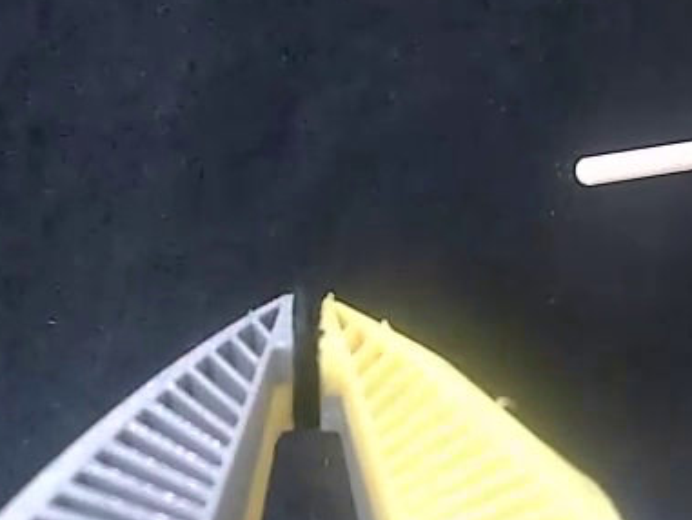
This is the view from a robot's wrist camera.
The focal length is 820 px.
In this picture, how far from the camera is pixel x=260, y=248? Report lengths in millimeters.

171 millimeters

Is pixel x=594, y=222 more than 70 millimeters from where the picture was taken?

yes

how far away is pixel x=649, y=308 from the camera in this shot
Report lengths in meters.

0.164 meters

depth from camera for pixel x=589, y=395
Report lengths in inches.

6.4 inches

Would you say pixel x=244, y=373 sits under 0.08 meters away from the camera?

no

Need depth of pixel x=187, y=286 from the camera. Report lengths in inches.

6.8 inches

